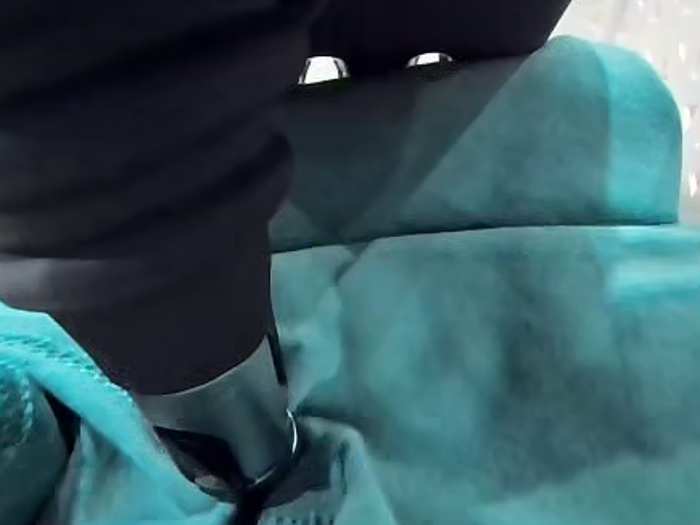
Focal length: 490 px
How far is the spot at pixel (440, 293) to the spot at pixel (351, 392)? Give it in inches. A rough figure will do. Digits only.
1

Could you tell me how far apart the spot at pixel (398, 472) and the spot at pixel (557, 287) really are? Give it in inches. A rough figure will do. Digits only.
2

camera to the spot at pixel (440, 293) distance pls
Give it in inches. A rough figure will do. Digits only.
4

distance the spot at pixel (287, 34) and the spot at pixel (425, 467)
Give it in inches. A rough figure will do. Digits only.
3

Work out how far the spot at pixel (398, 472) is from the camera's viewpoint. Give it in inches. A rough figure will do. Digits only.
3

